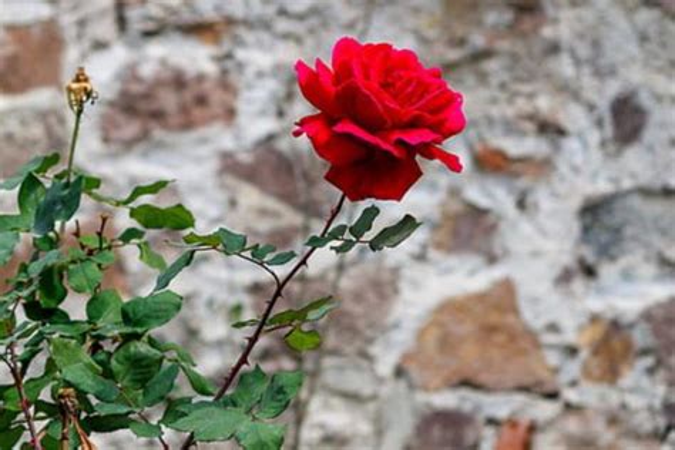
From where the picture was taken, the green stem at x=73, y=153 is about 46.7 in away.
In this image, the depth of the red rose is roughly 40.1 in.
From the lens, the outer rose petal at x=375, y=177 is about 40.7 in away.
